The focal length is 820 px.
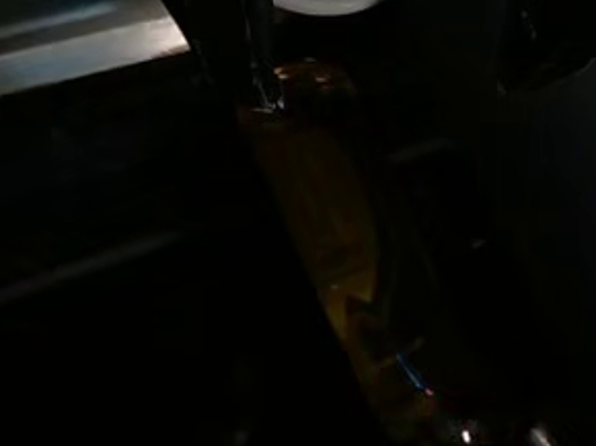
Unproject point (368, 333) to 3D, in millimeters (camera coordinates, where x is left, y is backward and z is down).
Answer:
(-40, -444, 60)

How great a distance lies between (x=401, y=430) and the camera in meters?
0.437

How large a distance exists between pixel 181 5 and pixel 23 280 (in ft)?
1.263

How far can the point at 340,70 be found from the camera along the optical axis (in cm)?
47.4

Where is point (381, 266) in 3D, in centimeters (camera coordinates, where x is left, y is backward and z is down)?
(-4.8, -46.1, 2.5)

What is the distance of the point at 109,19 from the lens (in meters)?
0.379

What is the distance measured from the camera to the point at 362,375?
1.429ft

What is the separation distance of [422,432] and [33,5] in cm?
28.8

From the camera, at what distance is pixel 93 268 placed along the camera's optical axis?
0.457 m

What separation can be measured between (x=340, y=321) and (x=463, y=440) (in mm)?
91

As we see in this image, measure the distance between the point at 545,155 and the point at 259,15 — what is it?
0.296m

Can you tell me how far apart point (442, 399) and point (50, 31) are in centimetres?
27.2

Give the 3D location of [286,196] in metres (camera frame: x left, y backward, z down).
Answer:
(0.005, -0.448, -0.014)

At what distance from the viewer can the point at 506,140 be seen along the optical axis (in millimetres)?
372

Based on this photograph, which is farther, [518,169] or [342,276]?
[342,276]

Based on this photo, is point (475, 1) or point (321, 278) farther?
point (321, 278)

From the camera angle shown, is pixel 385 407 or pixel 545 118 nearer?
pixel 545 118

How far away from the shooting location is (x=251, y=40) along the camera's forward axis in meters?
0.091

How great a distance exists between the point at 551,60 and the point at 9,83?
0.328m

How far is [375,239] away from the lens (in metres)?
0.465

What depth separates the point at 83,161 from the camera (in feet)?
1.458
